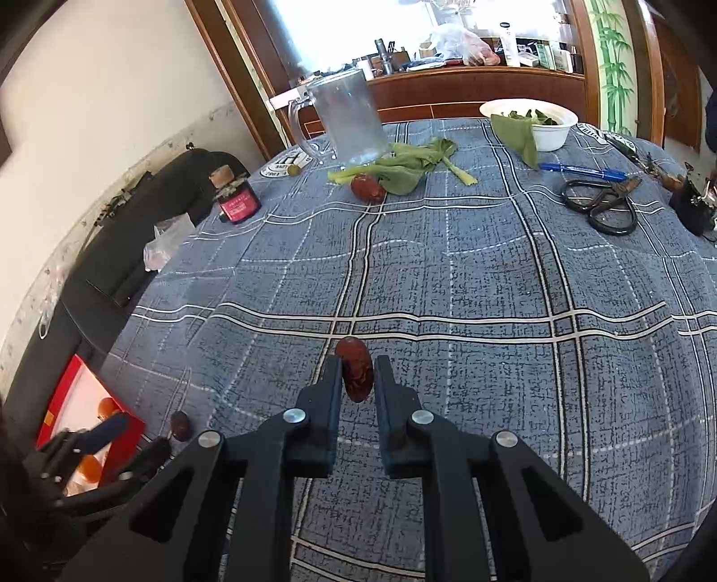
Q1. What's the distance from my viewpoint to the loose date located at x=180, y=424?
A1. 6.7 in

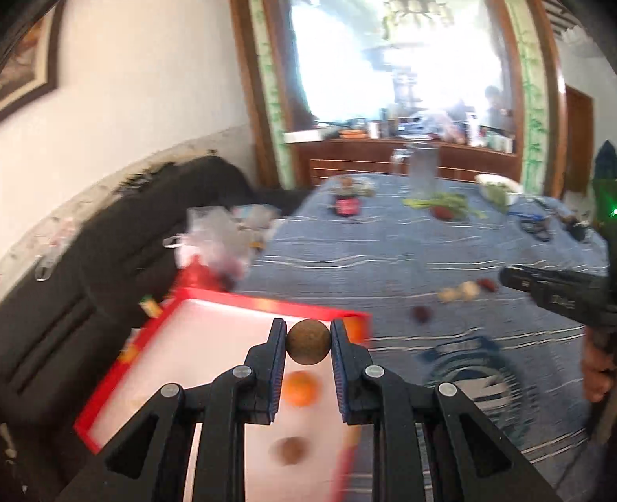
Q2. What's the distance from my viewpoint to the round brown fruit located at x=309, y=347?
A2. 4.2 in

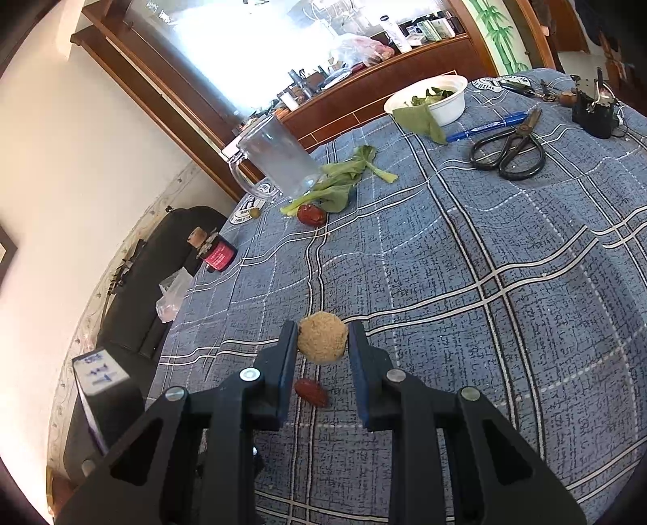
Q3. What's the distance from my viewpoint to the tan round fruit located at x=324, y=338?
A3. 4.5 in

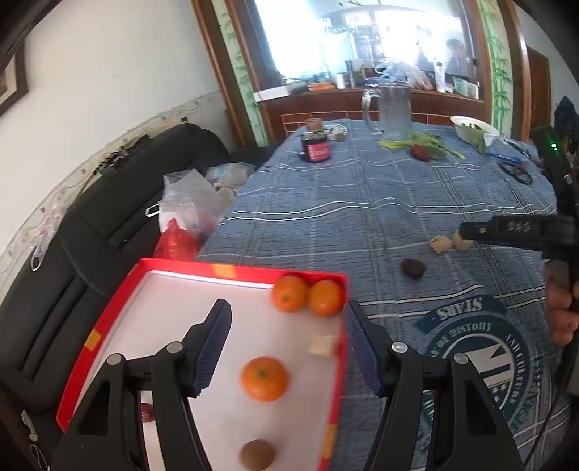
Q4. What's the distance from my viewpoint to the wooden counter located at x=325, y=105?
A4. 36.9 in

